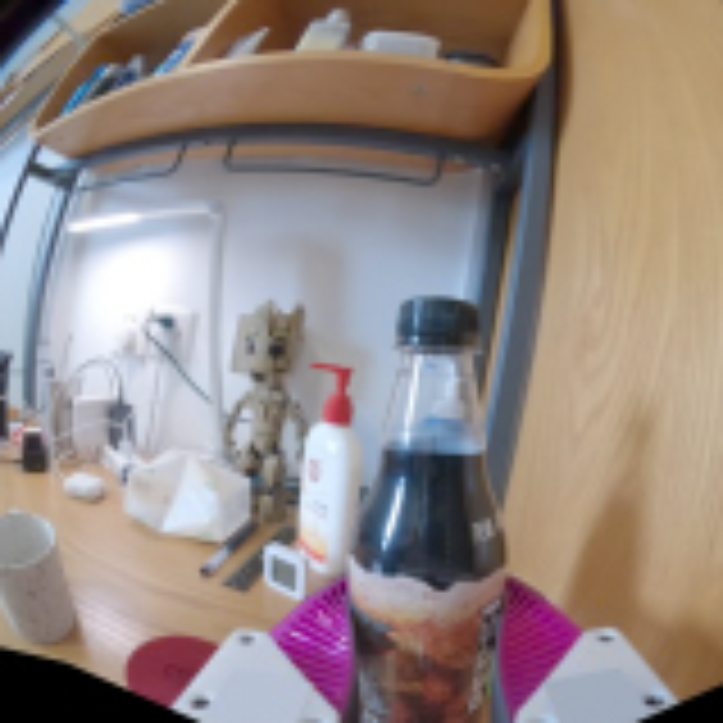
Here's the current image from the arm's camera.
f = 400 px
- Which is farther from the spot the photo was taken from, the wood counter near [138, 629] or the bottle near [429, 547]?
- the wood counter
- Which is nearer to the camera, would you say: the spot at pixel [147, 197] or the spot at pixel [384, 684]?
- the spot at pixel [384, 684]
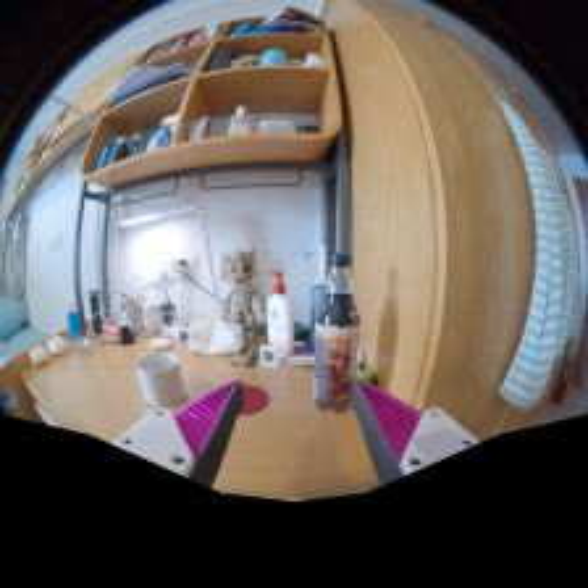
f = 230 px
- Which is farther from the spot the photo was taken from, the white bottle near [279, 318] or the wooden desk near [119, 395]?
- the white bottle
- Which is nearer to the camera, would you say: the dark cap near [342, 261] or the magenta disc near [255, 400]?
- the dark cap
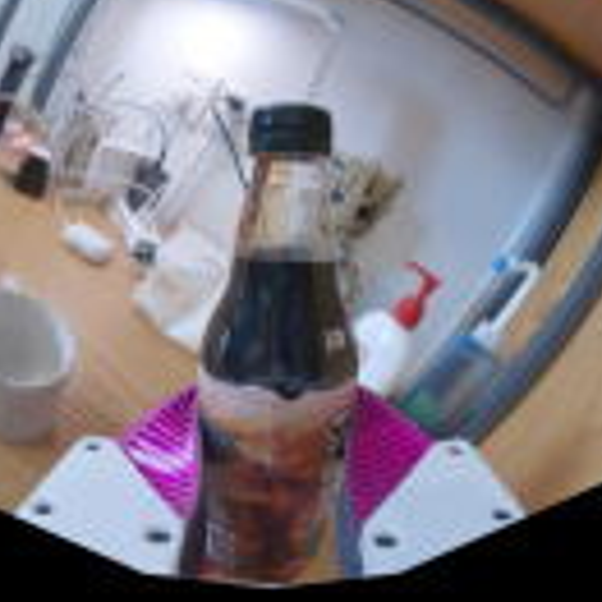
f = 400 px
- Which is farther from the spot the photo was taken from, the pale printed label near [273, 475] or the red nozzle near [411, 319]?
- the red nozzle
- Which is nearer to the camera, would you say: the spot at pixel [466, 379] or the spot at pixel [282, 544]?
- the spot at pixel [282, 544]
